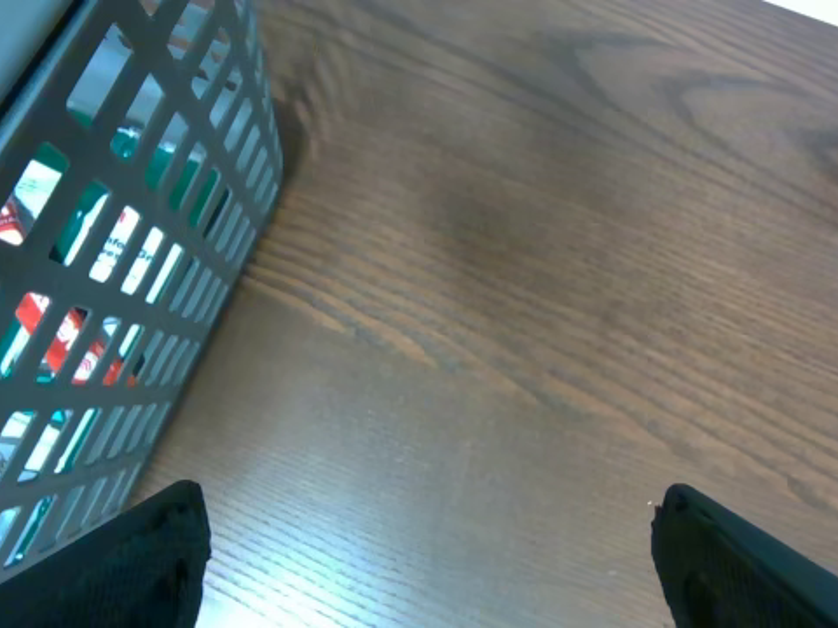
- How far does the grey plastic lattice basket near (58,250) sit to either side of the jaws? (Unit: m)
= left: 0.110
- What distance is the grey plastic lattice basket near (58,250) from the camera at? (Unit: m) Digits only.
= 0.168
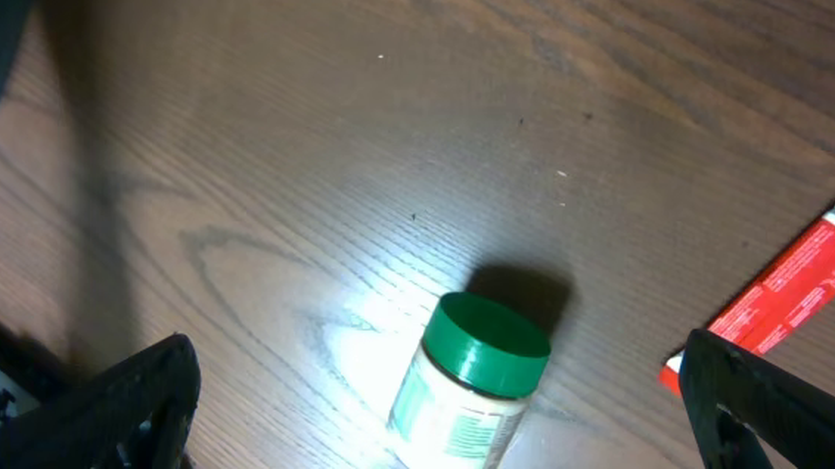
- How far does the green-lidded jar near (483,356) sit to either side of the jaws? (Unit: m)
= right: 0.025
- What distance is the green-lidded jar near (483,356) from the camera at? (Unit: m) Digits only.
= 0.231
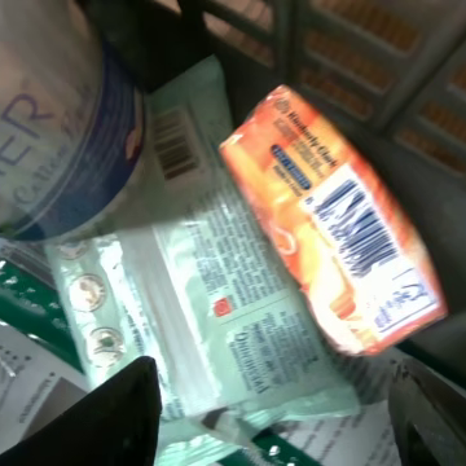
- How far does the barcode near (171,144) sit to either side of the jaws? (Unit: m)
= left: 0.034
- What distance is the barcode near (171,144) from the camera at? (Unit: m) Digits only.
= 0.146
